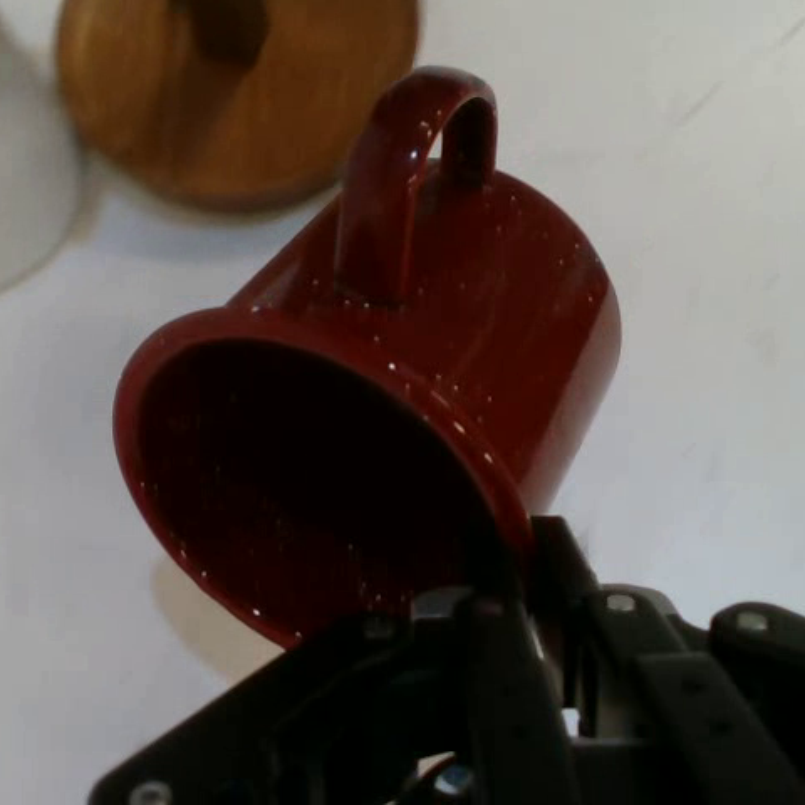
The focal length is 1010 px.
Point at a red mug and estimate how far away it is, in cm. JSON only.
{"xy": [477, 386], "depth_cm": 17.0}
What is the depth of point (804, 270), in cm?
36.1
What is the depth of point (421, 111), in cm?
16.1
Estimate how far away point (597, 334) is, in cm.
20.6
